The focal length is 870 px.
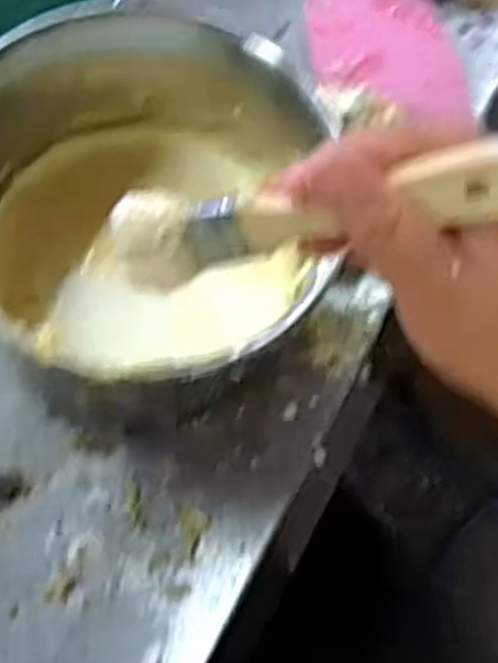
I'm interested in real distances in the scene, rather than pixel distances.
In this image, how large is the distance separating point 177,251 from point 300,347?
0.463 ft

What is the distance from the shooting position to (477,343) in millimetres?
267

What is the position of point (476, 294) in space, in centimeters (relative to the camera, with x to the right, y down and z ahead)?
(6.6, -1.2, 26.0)

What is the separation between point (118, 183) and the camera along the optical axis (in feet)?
1.504

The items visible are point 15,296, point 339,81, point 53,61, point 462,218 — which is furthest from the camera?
point 339,81

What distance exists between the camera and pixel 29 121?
41.3 cm

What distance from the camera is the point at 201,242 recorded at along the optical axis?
0.320 meters

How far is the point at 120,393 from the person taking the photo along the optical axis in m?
0.414

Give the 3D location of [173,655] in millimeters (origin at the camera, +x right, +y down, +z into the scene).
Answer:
(-34, 140, 397)

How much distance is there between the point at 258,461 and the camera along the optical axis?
0.429 m

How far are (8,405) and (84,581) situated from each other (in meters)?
0.092

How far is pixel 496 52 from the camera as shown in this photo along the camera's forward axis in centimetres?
52.6

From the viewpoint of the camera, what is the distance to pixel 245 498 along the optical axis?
42.1 cm

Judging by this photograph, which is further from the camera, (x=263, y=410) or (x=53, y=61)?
(x=263, y=410)

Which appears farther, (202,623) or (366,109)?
(366,109)

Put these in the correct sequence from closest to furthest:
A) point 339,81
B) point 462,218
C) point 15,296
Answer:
point 462,218, point 15,296, point 339,81

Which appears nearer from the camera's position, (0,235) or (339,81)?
(0,235)

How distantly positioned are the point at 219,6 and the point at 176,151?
14.1 cm

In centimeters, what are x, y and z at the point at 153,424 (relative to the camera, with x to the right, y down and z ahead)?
(-4.7, 4.5, 43.1)

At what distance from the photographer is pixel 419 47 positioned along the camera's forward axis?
524 mm

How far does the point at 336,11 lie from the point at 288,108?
0.604 feet

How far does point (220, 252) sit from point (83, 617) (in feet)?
0.613

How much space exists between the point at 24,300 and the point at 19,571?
128mm
